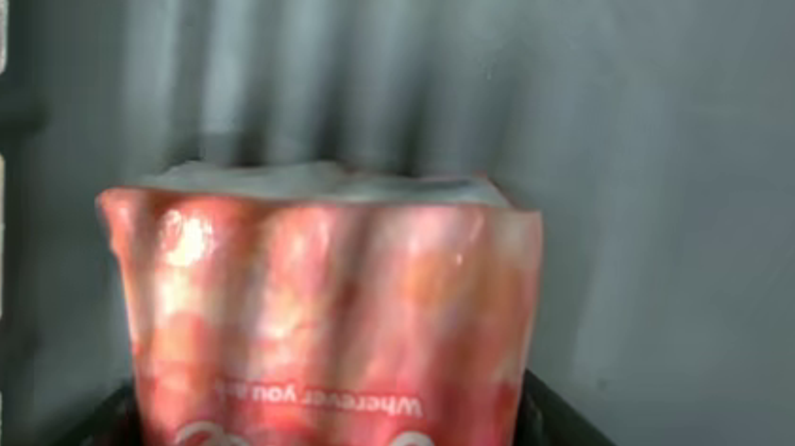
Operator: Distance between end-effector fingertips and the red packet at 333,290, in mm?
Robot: Approx. 30mm
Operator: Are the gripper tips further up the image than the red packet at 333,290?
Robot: No
